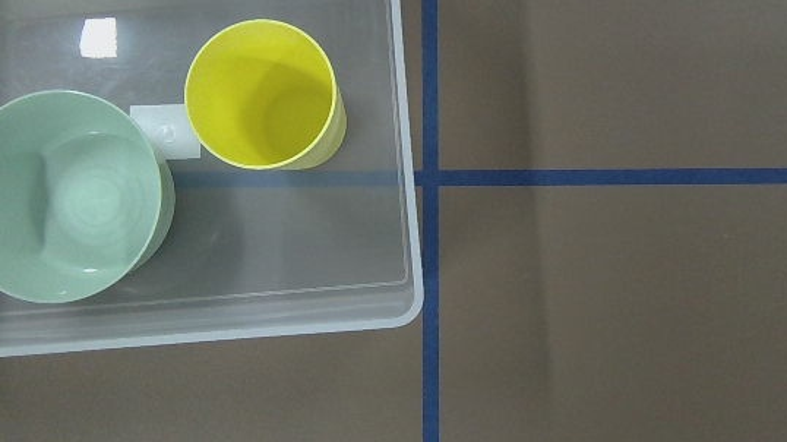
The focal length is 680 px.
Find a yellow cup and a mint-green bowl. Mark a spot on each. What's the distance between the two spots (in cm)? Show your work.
Yellow cup: at (265, 107), depth ≈ 42.2 cm
Mint-green bowl: at (85, 185), depth ≈ 42.4 cm
Offset in the image plane ≈ 12.3 cm
Depth offset = 42.4 - 42.2 = 0.2 cm
Total distance = sqrt(offset in the image plane^2 + depth offset^2) = sqrt(12.3^2 + 0.2^2) = 12.3 cm
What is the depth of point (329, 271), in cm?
42.1
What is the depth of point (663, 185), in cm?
42.4
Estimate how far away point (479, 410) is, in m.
0.414
